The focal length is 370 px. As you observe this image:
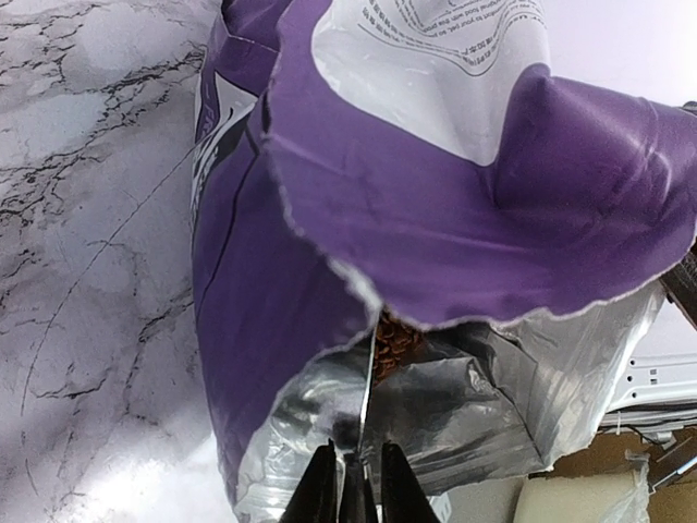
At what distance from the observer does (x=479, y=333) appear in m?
0.151

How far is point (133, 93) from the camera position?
13.5 centimetres

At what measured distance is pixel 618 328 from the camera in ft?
0.301

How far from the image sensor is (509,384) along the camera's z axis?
136 millimetres

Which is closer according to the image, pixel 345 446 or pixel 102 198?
pixel 345 446

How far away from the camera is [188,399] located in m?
0.142

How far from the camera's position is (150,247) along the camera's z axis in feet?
0.455

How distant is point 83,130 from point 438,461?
19.6 cm

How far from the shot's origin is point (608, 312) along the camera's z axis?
0.094 metres

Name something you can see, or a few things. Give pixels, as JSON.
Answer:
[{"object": "pet food", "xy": [398, 340]}, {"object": "bag", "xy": [457, 196]}, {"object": "metal scoop", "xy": [365, 403]}]

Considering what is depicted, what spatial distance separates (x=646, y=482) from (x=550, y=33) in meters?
0.741

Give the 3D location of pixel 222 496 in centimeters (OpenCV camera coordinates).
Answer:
(-6.2, 10.6, 14.2)

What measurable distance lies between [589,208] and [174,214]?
15.6 centimetres

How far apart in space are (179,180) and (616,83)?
0.532 m

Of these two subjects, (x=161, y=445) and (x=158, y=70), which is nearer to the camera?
(x=161, y=445)

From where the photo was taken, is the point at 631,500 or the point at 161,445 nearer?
the point at 161,445

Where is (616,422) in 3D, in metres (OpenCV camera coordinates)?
(0.468, 0.274, 0.504)

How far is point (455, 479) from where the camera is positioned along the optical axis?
0.399ft
